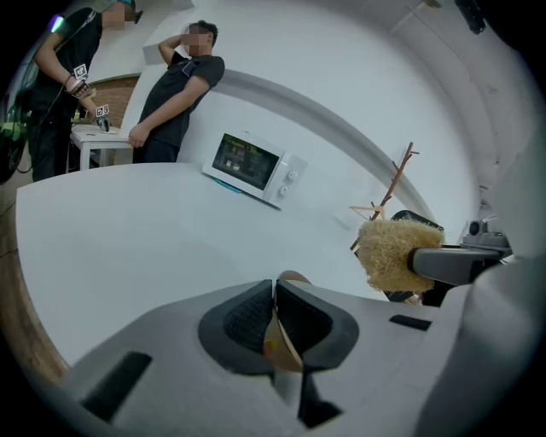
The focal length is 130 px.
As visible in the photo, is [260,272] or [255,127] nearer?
[260,272]

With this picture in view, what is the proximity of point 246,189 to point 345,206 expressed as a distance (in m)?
0.924

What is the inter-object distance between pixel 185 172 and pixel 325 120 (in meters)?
1.040

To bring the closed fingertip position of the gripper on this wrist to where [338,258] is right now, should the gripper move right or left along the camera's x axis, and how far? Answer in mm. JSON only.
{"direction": "right", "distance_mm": 232}

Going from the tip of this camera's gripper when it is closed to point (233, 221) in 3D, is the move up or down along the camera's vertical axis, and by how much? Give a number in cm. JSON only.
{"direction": "up", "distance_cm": 4.4}

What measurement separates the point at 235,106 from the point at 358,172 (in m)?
1.164

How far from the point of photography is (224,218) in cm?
32.3

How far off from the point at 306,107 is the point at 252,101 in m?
0.431

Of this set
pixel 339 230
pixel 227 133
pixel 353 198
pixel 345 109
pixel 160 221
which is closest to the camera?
pixel 160 221

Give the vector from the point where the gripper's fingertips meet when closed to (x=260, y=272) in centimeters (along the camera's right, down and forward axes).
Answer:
(-3.0, 4.4, 10.7)

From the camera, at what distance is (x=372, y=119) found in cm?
67.9

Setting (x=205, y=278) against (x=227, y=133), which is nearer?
(x=205, y=278)

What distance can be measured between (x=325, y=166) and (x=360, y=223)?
0.668 meters

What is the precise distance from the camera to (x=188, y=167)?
55.6 centimetres

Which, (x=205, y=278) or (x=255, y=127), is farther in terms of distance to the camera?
(x=255, y=127)

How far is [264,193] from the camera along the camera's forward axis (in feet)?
1.861

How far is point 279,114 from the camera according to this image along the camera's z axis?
840mm

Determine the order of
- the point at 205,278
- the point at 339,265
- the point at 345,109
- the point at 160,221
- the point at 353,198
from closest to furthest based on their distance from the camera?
the point at 205,278 → the point at 160,221 → the point at 339,265 → the point at 345,109 → the point at 353,198

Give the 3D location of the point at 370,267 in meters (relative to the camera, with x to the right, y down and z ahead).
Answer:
(0.100, 0.051, 0.109)

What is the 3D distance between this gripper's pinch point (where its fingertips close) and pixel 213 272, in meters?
0.115

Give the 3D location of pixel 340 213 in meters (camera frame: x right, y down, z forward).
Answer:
(0.623, -0.037, 1.105)

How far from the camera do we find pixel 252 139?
0.495 meters

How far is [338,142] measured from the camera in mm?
887

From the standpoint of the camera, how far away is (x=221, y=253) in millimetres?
212

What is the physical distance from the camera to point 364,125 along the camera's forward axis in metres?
0.706

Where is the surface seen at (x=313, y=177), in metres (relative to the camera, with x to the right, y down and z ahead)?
(0.330, -0.334, 1.001)

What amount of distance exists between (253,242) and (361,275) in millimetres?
399
